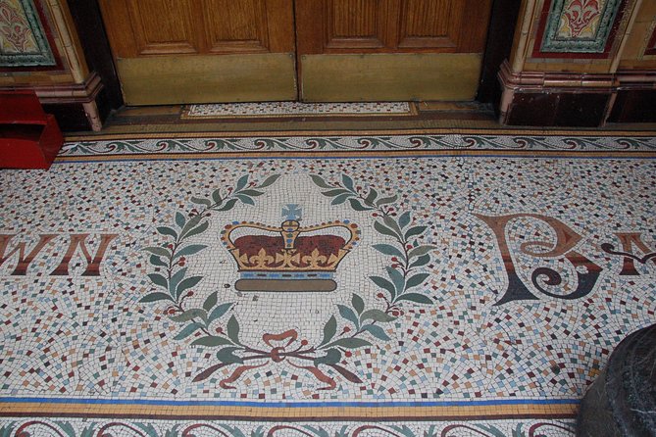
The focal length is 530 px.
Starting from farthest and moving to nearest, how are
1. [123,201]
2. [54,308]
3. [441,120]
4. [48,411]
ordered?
[441,120]
[123,201]
[54,308]
[48,411]

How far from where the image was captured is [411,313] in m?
1.86

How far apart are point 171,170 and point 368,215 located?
3.20 ft

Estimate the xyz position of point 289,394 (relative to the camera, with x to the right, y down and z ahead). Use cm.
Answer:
(-12, 54, 164)

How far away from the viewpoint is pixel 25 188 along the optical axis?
8.00ft

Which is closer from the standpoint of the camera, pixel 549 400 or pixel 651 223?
pixel 549 400

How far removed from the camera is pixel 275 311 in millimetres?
1879

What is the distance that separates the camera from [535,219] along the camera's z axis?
222cm

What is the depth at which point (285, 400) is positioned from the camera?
5.34ft

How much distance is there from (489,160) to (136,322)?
5.67ft

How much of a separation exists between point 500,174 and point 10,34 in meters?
2.39

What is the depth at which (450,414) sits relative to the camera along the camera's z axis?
1584mm

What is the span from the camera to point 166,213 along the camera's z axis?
2287 mm

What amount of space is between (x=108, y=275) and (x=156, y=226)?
0.30 m

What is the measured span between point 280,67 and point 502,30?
3.87ft

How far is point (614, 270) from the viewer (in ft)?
6.56

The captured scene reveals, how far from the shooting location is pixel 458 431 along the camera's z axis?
60.9 inches

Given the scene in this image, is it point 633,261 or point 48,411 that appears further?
point 633,261

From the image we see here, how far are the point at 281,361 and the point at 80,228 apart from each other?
1097 mm

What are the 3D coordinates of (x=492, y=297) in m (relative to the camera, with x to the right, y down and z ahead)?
(0.59, 0.28, 1.91)

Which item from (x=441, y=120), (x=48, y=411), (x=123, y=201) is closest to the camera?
(x=48, y=411)

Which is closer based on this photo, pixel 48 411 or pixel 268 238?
pixel 48 411

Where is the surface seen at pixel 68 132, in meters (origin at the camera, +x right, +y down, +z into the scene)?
(-1.37, -0.45, 2.80)
